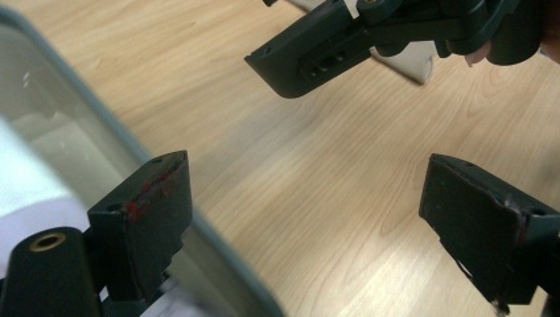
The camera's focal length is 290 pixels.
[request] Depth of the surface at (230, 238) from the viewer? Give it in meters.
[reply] 0.205 m
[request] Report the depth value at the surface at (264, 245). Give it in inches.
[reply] 8.2 in
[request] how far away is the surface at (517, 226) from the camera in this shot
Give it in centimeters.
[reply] 6.3 cm
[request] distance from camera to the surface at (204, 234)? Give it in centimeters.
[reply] 11.4 cm
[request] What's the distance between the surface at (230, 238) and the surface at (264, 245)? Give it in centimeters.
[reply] 2.5 cm
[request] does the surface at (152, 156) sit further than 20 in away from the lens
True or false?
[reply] False
